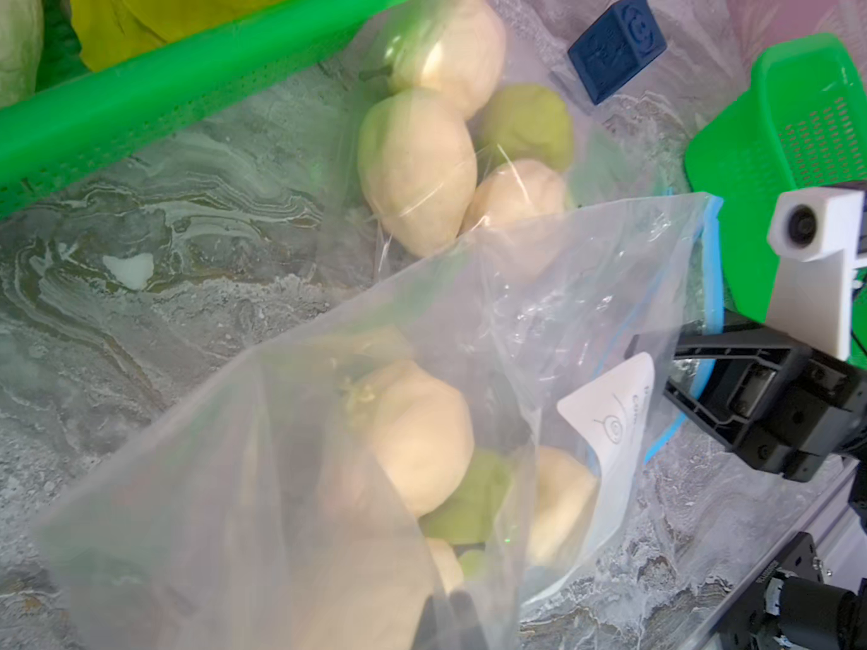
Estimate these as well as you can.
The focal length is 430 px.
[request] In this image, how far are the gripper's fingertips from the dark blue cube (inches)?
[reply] 12.9
